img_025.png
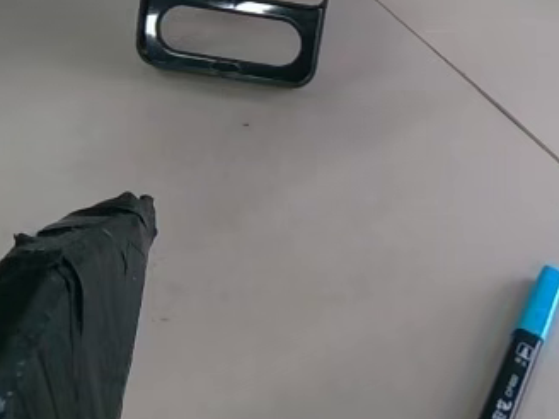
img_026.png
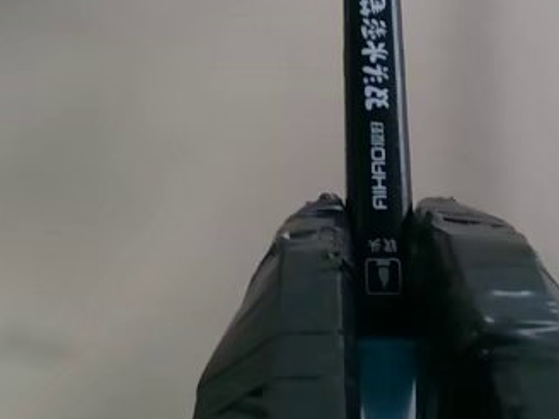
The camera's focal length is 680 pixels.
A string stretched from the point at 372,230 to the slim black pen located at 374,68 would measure 0.022 metres.
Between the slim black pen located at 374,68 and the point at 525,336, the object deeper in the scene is the slim black pen located at 374,68.
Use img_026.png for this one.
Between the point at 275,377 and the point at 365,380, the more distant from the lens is the point at 365,380.
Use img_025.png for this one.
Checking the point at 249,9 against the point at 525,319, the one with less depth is the point at 525,319.
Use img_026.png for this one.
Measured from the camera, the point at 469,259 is 0.073 metres away.
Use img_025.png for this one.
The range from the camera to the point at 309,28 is 0.271 metres.
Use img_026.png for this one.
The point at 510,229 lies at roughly 0.081 metres from the camera.
